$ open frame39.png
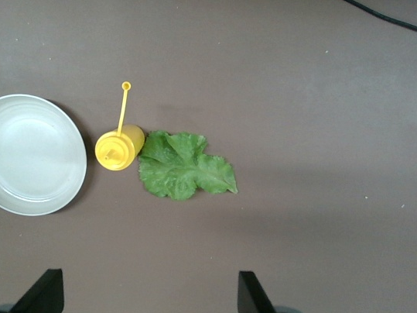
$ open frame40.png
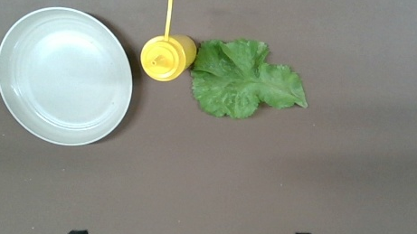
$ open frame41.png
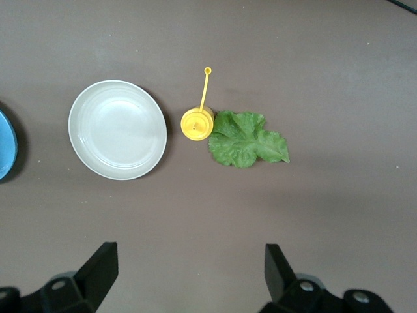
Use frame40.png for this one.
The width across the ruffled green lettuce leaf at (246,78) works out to 0.10 metres.
